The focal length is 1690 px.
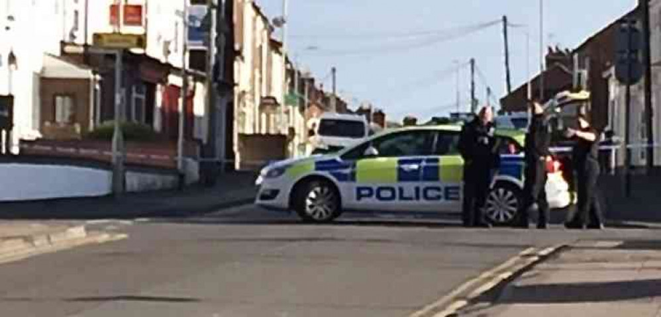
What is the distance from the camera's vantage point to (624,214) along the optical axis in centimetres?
2734

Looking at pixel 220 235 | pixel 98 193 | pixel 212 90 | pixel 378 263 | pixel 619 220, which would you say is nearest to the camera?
pixel 378 263

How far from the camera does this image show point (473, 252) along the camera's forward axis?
63.3 feet

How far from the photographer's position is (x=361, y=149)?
80.6ft

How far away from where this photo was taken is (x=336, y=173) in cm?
2439

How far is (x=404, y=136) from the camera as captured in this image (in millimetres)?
24516

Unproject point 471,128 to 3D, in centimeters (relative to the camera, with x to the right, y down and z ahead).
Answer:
(195, -42, 2344)

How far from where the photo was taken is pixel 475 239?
21.3 m

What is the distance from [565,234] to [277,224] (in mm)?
4470

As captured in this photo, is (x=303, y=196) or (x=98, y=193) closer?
(x=303, y=196)

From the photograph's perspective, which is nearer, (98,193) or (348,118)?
(98,193)

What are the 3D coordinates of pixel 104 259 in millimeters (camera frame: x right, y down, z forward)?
(-2421, 1088, 18156)

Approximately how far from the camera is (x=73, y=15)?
48.1 meters

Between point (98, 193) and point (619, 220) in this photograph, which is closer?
point (619, 220)

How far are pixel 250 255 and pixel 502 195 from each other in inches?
250

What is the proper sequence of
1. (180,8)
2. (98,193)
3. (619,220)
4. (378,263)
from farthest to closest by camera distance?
1. (180,8)
2. (98,193)
3. (619,220)
4. (378,263)

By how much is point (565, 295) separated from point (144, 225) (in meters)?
11.3

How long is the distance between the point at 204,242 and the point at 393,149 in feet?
15.9

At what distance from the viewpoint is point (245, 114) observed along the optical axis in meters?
75.4

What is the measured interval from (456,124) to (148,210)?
256 inches

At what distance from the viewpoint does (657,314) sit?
12.7 metres

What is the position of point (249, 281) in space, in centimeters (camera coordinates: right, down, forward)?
(-75, 114, 1569)

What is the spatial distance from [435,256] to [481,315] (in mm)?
5502
